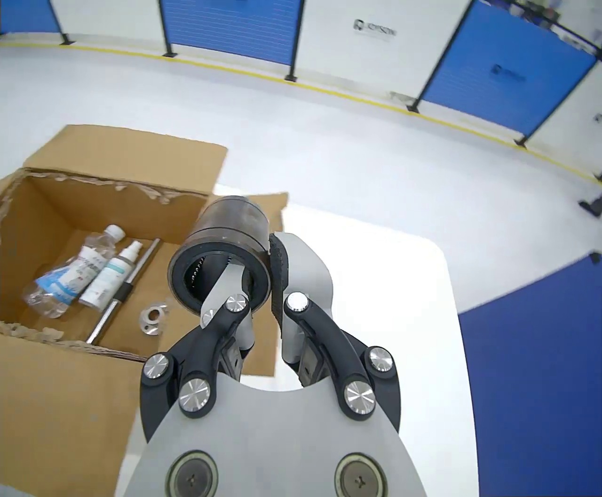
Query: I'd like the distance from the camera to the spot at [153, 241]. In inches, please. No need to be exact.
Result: Depth: 19 inches.
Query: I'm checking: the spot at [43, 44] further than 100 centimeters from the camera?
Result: Yes.
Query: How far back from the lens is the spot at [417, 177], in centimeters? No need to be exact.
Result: Estimated at 177 centimeters.
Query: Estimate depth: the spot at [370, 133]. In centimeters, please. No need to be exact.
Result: Roughly 202 centimeters.
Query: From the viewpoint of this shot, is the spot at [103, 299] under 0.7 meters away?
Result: Yes.
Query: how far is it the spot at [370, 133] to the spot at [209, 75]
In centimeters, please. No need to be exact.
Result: Straight line: 173 centimeters.
